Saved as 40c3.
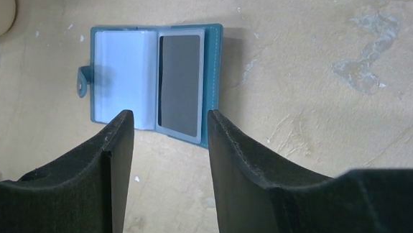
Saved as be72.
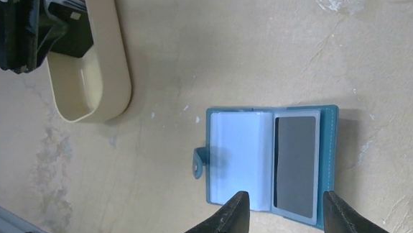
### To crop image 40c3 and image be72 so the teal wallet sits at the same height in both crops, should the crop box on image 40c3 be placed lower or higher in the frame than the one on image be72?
Higher

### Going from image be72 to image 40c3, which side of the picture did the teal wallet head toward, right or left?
Left

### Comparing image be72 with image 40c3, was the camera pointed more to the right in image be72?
No

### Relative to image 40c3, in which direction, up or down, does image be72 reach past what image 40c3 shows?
Up

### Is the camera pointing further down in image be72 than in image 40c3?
No

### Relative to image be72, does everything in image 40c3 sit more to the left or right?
Left

